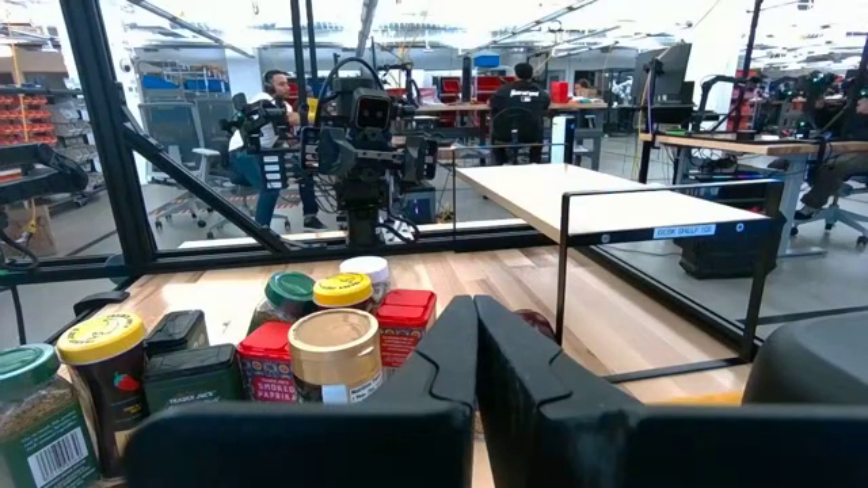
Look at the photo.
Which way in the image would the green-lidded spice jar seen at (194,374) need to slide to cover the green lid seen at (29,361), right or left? left
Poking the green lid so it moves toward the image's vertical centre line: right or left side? left
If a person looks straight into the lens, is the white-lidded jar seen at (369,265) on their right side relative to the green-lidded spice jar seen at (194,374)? no
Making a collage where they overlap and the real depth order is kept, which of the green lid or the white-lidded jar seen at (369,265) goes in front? the green lid
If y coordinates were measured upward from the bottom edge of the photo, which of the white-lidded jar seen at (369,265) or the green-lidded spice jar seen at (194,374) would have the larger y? the white-lidded jar
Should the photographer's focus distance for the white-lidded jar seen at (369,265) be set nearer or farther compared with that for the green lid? farther
